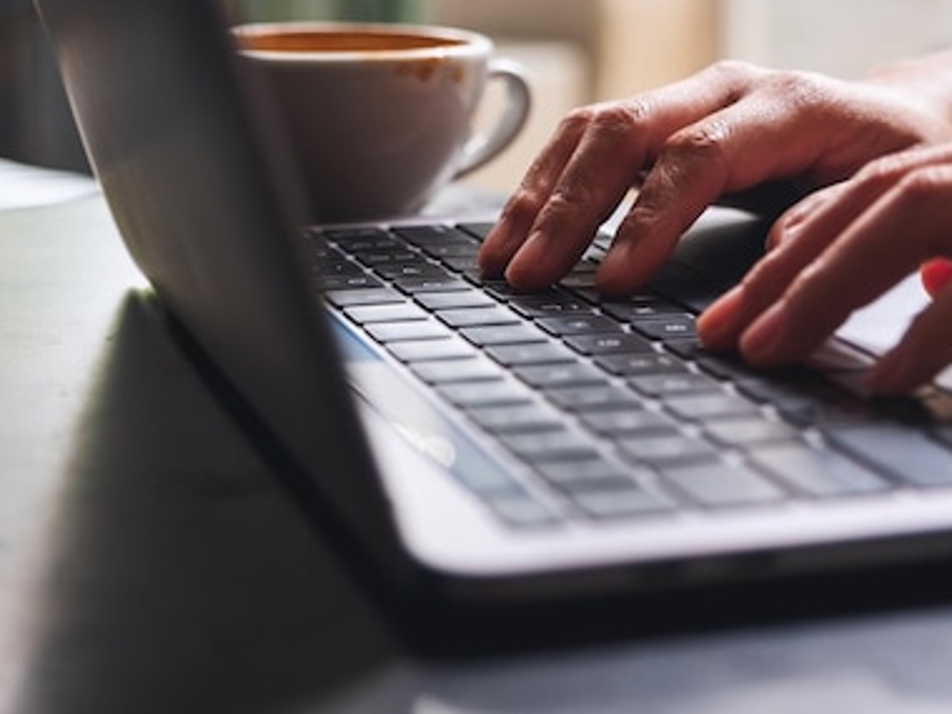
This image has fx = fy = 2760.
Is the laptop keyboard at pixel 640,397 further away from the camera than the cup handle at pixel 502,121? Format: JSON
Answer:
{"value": false}
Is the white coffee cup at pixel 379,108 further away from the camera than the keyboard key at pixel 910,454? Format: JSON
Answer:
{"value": true}
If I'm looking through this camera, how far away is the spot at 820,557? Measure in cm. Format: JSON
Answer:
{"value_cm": 51.7}
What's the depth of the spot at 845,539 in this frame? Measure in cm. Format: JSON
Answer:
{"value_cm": 51.9}
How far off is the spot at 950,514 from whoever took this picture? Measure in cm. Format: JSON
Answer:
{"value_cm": 52.6}
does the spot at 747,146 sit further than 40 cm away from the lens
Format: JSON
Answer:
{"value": true}
